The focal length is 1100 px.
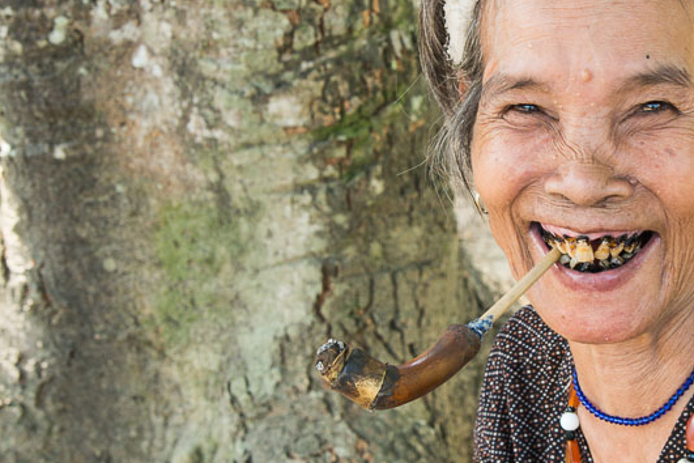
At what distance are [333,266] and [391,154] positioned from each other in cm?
26

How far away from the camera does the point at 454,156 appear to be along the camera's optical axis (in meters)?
1.71

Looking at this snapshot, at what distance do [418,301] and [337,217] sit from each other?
11.3 inches

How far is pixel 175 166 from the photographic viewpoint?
2314 mm

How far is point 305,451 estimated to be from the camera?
93.0 inches

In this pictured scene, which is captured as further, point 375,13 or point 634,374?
point 375,13

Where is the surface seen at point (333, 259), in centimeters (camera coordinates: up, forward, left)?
(-6, 233, 3)

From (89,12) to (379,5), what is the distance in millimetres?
575

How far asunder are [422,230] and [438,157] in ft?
1.92

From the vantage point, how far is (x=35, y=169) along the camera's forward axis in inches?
94.0

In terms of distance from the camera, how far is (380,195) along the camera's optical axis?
233 cm

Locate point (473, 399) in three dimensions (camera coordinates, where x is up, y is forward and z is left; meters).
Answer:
(-0.40, 2.62, -0.30)

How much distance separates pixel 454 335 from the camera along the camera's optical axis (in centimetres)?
159

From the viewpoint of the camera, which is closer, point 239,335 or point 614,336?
point 614,336

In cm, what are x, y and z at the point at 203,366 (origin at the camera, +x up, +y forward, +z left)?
(-29, 245, 31)

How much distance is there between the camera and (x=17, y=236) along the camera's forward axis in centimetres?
249

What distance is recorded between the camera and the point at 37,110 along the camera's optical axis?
233 cm

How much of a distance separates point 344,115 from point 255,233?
31 cm

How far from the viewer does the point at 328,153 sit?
2.24 m

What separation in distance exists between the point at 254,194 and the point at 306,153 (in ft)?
0.47

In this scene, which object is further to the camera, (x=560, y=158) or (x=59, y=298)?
(x=59, y=298)
